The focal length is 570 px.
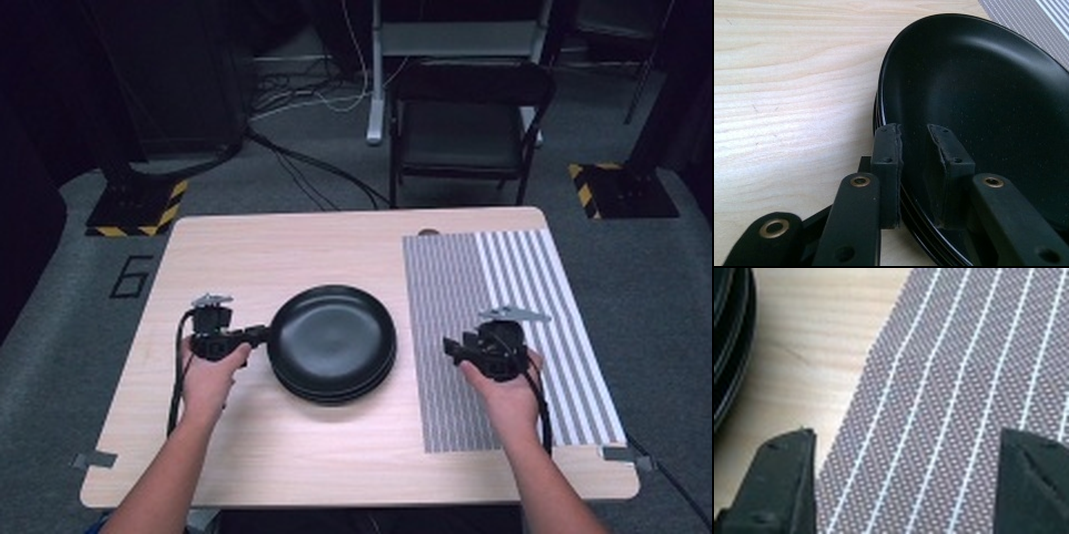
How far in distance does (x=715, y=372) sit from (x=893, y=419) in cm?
6.5

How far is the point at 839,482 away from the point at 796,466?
11.1 centimetres

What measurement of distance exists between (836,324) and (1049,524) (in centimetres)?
17.6

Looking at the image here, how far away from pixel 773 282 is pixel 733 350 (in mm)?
75

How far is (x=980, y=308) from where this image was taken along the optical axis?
0.232 m

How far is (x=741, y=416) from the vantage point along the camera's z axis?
22.3cm

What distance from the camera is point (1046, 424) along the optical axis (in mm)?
195

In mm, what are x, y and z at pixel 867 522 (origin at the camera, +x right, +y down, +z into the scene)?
(-8, 40, 186)

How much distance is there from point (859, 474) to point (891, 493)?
14mm

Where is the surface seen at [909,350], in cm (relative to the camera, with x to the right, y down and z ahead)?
(0.7, -1.9, 22.5)

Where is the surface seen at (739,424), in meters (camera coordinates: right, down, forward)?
(-0.060, 0.009, 0.221)

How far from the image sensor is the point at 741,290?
210 millimetres

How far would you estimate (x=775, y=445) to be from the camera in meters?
0.096

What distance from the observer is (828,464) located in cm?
20.2

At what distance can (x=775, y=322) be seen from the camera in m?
0.251

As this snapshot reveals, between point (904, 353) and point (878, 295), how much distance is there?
0.123ft

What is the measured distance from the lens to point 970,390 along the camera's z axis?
0.684ft

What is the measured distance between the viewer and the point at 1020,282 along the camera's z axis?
23.6 cm
